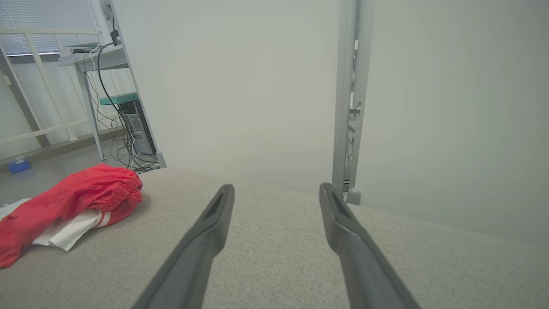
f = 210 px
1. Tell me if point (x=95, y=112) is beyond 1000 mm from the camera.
Yes.
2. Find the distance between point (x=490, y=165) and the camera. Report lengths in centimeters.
46.0 cm.
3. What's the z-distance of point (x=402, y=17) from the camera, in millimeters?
433 mm.
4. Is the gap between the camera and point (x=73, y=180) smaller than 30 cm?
No.
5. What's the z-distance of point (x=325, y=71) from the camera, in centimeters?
55.3 cm.
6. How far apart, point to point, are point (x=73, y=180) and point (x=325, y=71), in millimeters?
595 mm.
